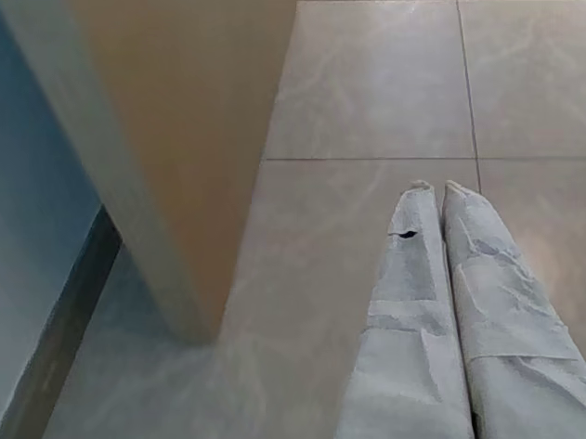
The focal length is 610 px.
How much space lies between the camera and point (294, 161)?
1.134m

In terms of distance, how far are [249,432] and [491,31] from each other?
106.8 centimetres

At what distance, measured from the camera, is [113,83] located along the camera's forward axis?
0.582m

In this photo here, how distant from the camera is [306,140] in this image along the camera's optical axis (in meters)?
1.169

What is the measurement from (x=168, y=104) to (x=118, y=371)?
0.388 m

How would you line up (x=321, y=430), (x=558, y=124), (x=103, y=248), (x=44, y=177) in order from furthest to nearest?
(x=558, y=124) → (x=103, y=248) → (x=44, y=177) → (x=321, y=430)

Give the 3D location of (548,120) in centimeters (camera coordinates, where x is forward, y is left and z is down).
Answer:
(113.1, -50.0, -19.6)

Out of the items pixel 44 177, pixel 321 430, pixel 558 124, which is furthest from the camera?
pixel 558 124

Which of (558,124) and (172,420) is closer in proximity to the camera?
(172,420)

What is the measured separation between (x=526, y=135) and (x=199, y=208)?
65.6 centimetres

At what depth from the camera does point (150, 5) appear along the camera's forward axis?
0.663m

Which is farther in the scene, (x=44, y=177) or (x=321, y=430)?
(x=44, y=177)

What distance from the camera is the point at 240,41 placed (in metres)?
1.007

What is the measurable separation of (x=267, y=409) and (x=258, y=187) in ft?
1.408

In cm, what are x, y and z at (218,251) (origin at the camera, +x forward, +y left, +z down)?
(87.7, 10.2, 4.6)

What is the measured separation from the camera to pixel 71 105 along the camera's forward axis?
58.2cm

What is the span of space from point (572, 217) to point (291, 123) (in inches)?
22.21

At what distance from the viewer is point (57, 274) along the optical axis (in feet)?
2.914

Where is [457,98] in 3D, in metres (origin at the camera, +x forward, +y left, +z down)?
(1.210, -0.337, -0.248)

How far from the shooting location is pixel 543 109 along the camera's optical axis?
3.791 ft

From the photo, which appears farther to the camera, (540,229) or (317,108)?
(317,108)

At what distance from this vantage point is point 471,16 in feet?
4.702

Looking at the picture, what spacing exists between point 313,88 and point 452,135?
324 millimetres
